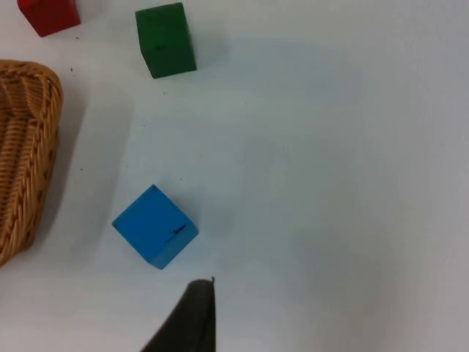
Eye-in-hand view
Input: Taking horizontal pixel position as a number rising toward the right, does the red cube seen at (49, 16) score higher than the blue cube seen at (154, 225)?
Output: no
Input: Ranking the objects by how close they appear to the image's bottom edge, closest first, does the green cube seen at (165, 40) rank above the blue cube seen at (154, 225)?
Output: no
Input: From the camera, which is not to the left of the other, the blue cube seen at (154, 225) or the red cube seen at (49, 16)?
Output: the blue cube
